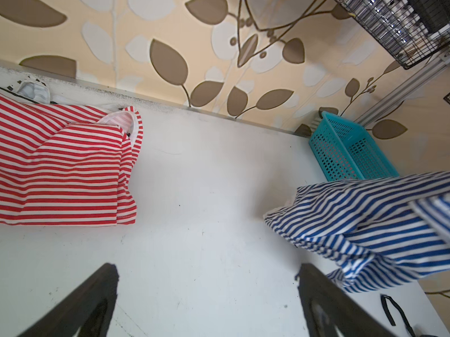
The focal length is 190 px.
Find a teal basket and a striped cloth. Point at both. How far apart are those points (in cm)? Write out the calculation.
Teal basket: at (335, 150), depth ≈ 59.9 cm
Striped cloth: at (31, 164), depth ≈ 26.2 cm
Difference across the image ≈ 64.5 cm
Depth difference = 59.9 - 26.2 = 33.7 cm
Total distance = sqrt(difference across the image^2 + depth difference^2) = sqrt(64.5^2 + 33.7^2) = 72.8 cm
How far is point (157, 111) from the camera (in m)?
0.463
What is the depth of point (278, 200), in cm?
48.0
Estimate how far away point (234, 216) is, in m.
0.399
